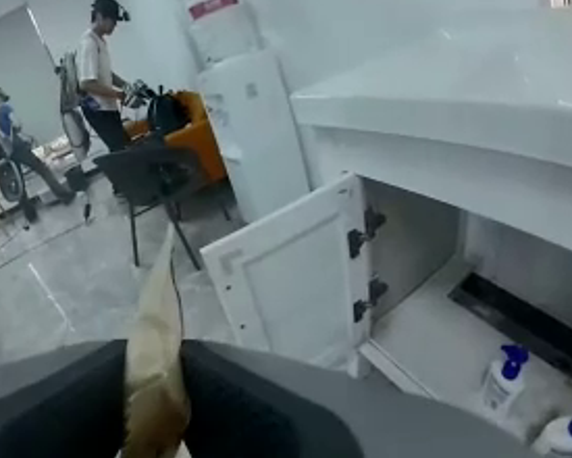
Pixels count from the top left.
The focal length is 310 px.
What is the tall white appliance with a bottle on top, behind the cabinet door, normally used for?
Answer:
Dispensing drinking water
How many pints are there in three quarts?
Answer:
There are six pints in three quarts.
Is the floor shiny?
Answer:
Yes, it is.
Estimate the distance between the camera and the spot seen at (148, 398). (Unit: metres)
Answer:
0.09 meters.
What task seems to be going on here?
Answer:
Reaching toward an open cabinet
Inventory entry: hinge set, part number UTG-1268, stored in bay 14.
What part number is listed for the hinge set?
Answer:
UTG-1268
